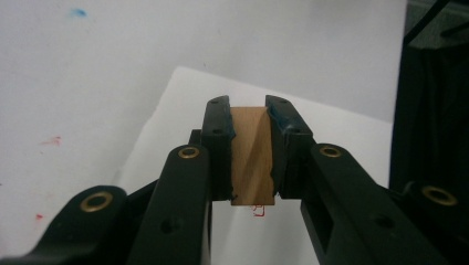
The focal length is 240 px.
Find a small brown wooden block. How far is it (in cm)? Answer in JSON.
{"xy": [251, 142], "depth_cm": 9.8}
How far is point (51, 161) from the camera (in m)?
0.141
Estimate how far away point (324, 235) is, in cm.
7.0
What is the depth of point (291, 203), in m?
0.133
